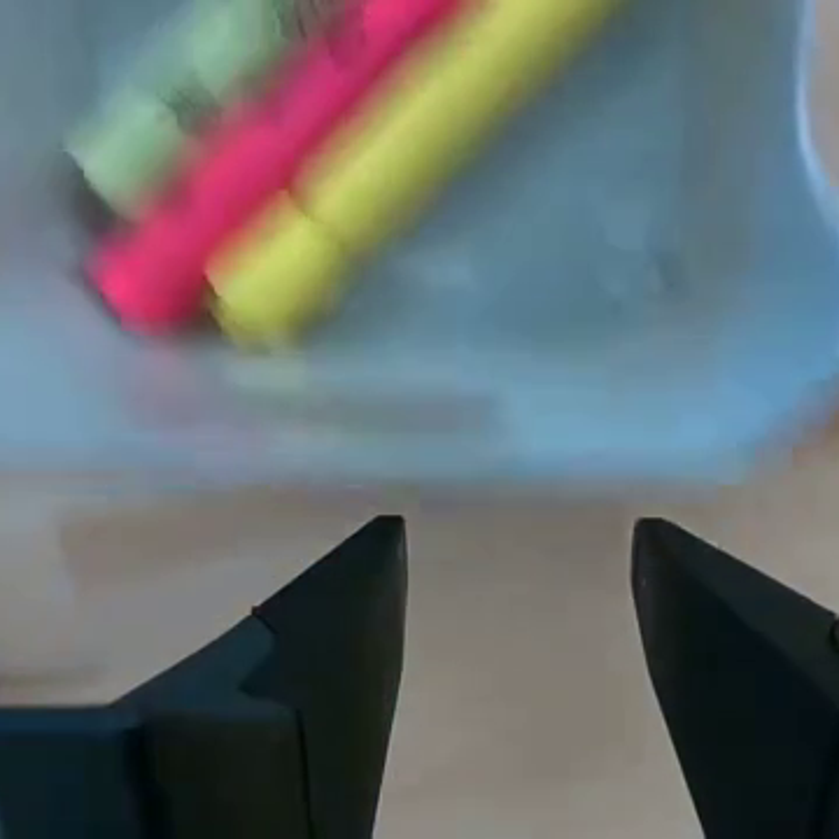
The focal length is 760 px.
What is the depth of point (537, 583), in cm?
17.9
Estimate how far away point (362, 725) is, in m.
0.078
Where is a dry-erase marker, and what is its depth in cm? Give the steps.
Position in the image: (481, 68)
Opposite edges: (365, 108), (442, 183)
Apparent size = √((442 - 365)² + (183 - 108)²) = 107 px
True size ≈ 2.0 cm
Depth = focal length × true size / apparent size = 760 × 2.0 / 107 = 14.2 cm
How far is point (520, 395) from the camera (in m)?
0.169
